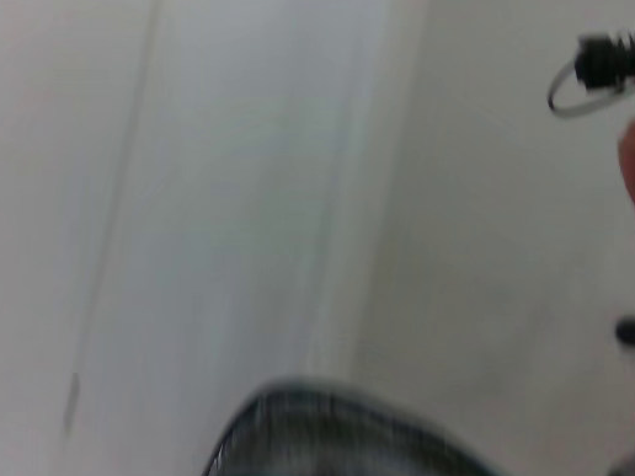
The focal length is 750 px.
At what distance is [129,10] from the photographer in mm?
568

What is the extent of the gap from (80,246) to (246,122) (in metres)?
0.31

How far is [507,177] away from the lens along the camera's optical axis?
164.8cm

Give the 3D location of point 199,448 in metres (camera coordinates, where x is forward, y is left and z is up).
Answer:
(0.887, 0.140, -0.250)

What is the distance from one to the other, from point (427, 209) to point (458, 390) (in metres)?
0.40

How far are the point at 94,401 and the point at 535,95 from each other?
1.30m

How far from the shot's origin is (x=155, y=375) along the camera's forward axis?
733 mm

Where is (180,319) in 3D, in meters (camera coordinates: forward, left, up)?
(0.760, 0.140, -0.083)

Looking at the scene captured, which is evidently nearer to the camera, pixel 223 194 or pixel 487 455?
pixel 223 194

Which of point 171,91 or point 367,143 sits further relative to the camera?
point 367,143

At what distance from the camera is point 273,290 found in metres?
1.03

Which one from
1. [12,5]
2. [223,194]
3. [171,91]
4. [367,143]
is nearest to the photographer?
[12,5]

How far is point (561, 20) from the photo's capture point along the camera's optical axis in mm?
1661

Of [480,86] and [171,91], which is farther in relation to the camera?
[480,86]

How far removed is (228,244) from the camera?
84.3cm

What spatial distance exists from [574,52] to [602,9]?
0.353 ft

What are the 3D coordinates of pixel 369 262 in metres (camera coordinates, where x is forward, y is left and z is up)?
(1.656, -0.115, -0.054)

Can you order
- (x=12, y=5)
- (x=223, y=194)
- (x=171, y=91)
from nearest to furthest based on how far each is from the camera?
1. (x=12, y=5)
2. (x=171, y=91)
3. (x=223, y=194)

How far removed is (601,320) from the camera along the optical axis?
1584mm

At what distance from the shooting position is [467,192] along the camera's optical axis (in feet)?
5.45

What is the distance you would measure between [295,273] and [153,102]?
530mm

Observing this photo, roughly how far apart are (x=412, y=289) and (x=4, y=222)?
49.68 inches

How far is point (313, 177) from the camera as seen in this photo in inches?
43.53
